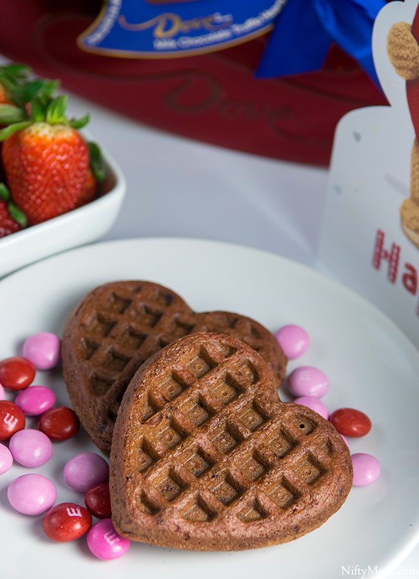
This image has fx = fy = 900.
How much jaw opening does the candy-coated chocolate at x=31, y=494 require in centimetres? The real width of the candy-coated chocolate at x=31, y=494 is roughly 1.3 cm.
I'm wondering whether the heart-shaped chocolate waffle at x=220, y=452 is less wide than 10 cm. yes
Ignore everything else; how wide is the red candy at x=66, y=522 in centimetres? In reality, the red candy at x=66, y=522 is 1.3 cm wide.
